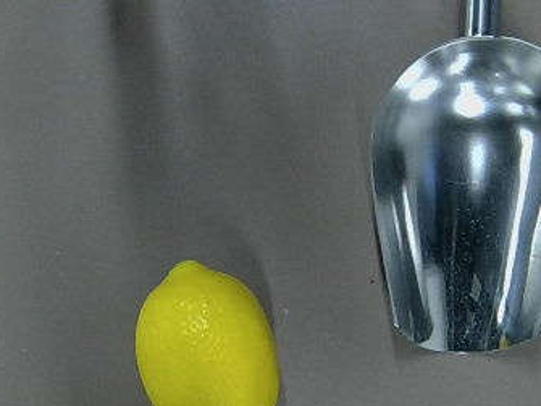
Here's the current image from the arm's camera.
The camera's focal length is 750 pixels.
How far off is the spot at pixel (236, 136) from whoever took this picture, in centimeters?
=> 39.4 centimeters
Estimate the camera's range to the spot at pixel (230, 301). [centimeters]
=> 33.3 centimeters
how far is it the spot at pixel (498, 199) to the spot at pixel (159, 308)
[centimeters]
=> 16.4 centimeters
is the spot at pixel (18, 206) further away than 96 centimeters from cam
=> No
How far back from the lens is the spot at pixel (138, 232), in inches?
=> 15.3 inches
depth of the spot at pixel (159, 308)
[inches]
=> 13.0 inches
